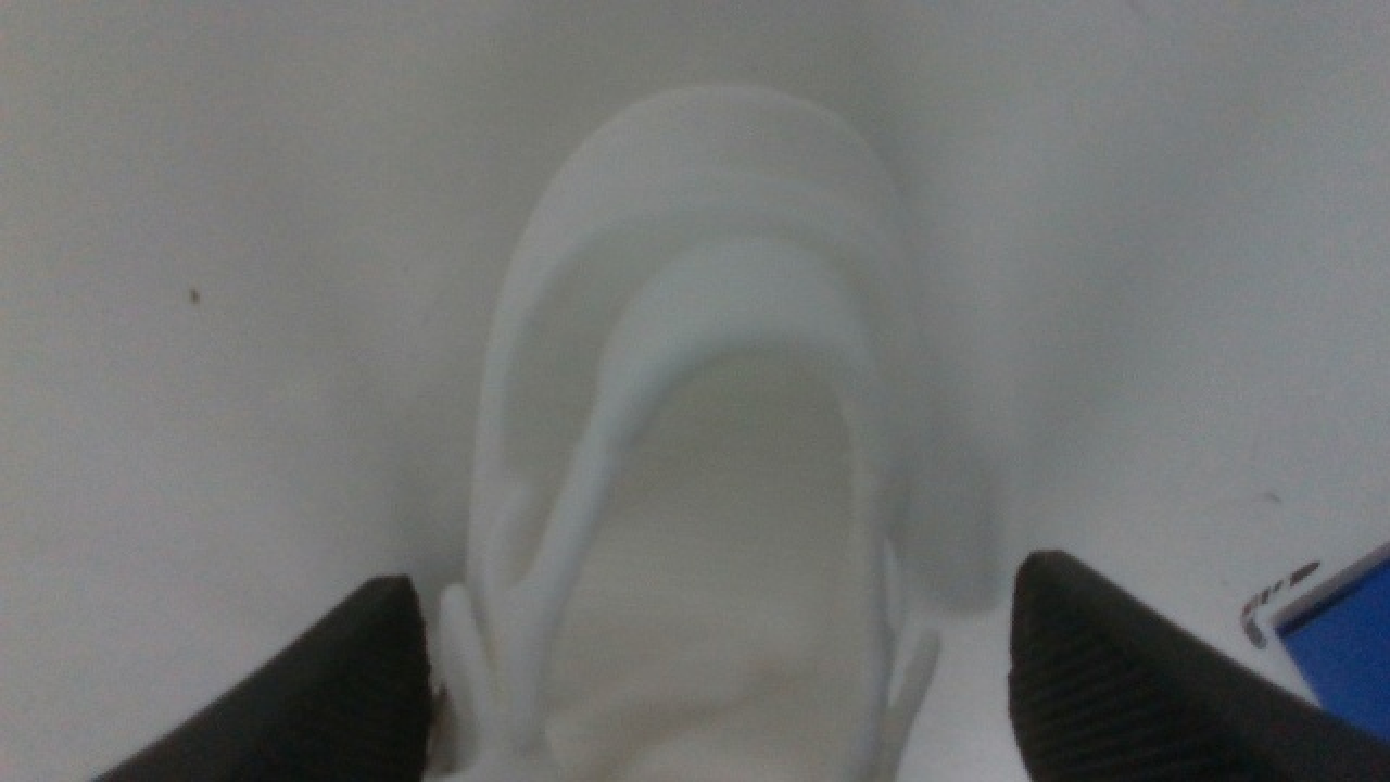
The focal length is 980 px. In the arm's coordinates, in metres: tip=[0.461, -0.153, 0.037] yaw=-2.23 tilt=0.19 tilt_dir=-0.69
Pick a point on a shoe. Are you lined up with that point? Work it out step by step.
Shoe: at (696, 372)
Going straight down, the gripper lands at: (735, 624)
Offset right in the picture ~ -0.003 m
Offset up in the picture ~ 0.033 m
Picture right, in the arm's axes = (cos(yaw), sin(yaw)) = (cos(-2.23), sin(-2.23)) = (-0.612, -0.790)
Picture up, in the arm's axes = (-sin(yaw), cos(yaw)) = (0.790, -0.612)
Move = offset right * picture right + offset up * picture up = -0.003 * (-0.612, -0.790) + 0.033 * (0.790, -0.612) = (0.028, -0.018) m
New position = tip + move = (0.461, -0.153) + (0.028, -0.018) = (0.489, -0.171) m
Distance to move = sqrt(0.028**2 + (-0.018)**2) = 0.033 m
Lined up (within 0.02 m)? 0.033 >= 0.02, so no
